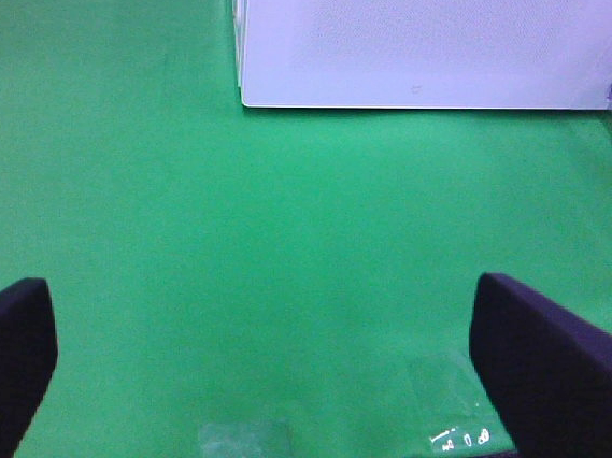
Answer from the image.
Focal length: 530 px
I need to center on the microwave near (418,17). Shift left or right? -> right
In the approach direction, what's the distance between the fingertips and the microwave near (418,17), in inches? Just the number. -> 14.4
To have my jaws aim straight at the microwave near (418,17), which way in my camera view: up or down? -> up
